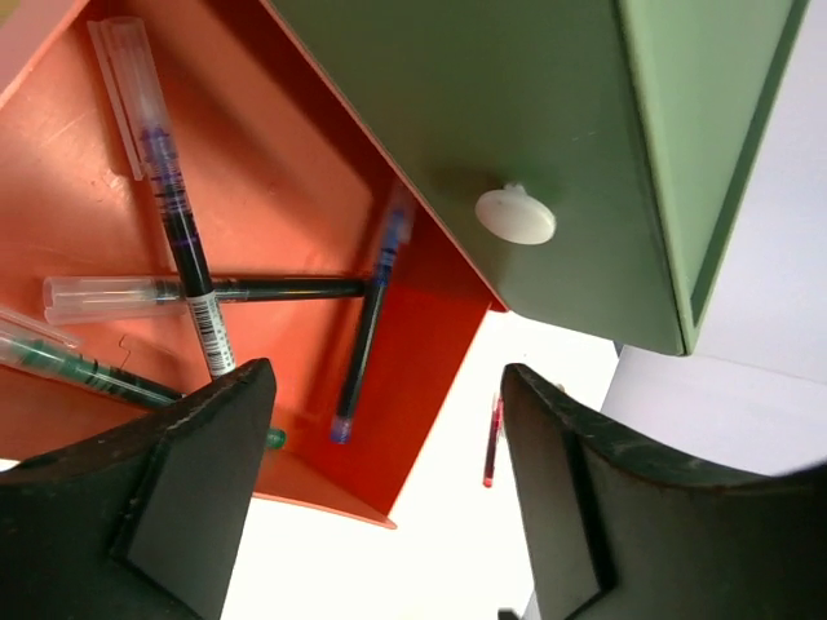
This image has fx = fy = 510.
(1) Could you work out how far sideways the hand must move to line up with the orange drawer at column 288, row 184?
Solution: Left by 4.1 centimetres.
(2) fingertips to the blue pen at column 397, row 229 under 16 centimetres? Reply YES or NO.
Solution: YES.
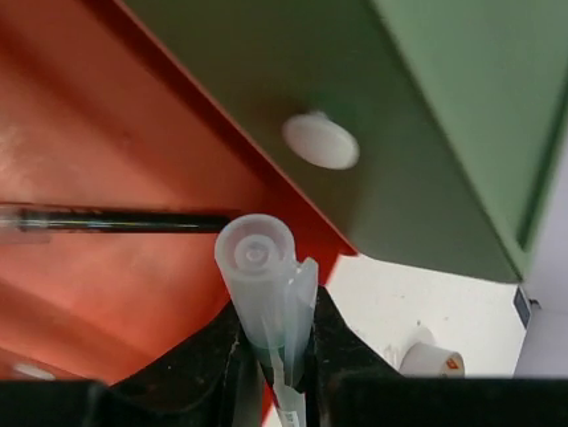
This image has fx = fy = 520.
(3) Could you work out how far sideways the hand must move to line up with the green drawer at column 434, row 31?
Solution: Right by 3.6 centimetres.
